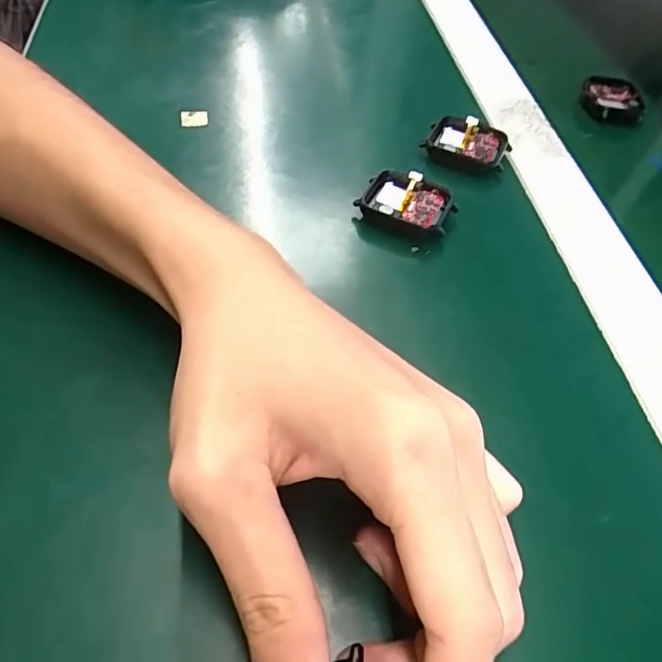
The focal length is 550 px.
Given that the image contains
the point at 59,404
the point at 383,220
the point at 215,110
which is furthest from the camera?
the point at 215,110

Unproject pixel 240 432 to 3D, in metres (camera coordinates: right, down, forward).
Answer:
(-0.024, 0.027, 0.149)

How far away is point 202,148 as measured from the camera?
316 millimetres

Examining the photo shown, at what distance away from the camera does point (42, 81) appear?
0.808ft

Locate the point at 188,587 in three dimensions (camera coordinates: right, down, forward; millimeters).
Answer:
(-45, 81, 174)

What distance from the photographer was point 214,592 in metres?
0.174

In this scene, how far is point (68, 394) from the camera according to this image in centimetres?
21.5

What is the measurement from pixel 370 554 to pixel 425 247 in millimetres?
159

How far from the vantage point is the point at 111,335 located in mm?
225

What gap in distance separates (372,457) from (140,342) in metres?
0.125

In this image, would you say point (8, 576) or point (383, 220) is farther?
point (383, 220)

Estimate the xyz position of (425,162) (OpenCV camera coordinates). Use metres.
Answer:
(0.056, -0.100, 0.328)

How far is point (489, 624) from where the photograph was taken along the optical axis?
132 millimetres

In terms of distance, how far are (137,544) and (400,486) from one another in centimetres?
9.6

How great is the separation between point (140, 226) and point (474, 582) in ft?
0.505

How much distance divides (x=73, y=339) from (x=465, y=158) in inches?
8.97

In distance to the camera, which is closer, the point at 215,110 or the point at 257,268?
the point at 257,268

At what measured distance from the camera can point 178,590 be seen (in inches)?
6.84

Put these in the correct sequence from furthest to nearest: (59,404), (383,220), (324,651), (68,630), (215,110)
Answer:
(215,110)
(383,220)
(59,404)
(68,630)
(324,651)

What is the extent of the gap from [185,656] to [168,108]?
29.1cm

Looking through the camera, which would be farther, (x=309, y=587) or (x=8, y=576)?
(x=8, y=576)

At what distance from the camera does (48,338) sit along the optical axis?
0.227 meters

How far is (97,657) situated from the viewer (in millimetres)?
165
